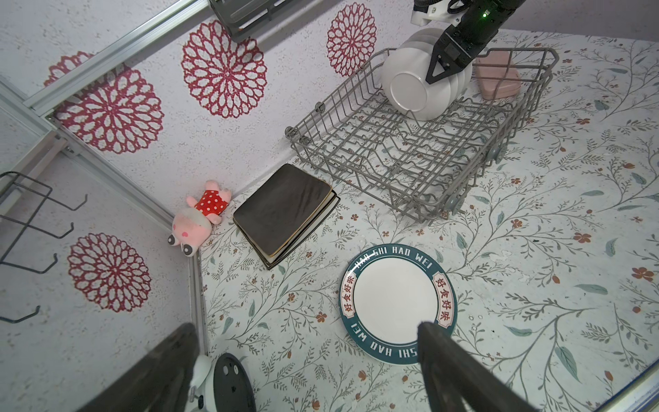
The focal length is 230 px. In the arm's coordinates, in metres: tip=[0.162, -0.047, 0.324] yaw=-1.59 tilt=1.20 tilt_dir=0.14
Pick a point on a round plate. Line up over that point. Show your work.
Round plate: pixel (396, 289)
Spot straight below the gripper: (395, 390)
Offset right in the image ≈ 0.034 m
Offset up in the image ≈ 0.126 m
Image right, in the arm's axes = (cos(yaw), sin(yaw)) = (cos(-1.59), sin(-1.59)) = (-0.019, -1.000)
Image up, in the arm's axes = (-sin(yaw), cos(yaw)) = (1.000, -0.019)
Move = offset right × image right + offset up × image up = 0.034 × (-0.019, -1.000) + 0.126 × (1.000, -0.019) = (0.125, -0.036) m
Target = tip + move = (0.162, -0.047) + (0.125, -0.036) = (0.287, -0.083) m
Distance to move = √(0.125² + (-0.036)²) = 0.130 m
Lined up before the move (within 0.02 m)? 0.130 ≥ 0.02, so no
